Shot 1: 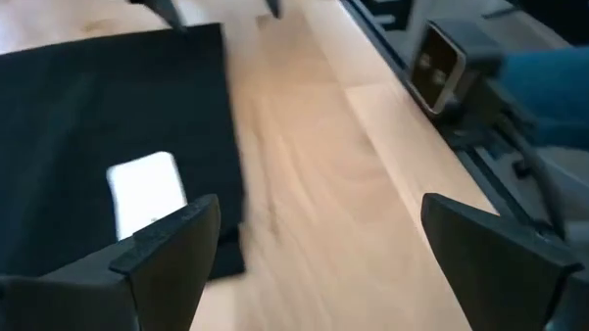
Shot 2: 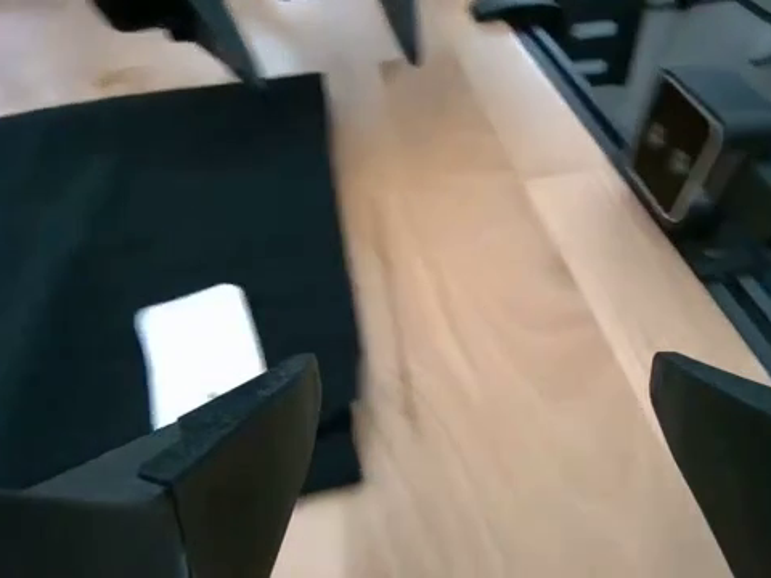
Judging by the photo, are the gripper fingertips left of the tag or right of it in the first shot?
Right.

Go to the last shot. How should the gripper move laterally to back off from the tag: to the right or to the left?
Right.

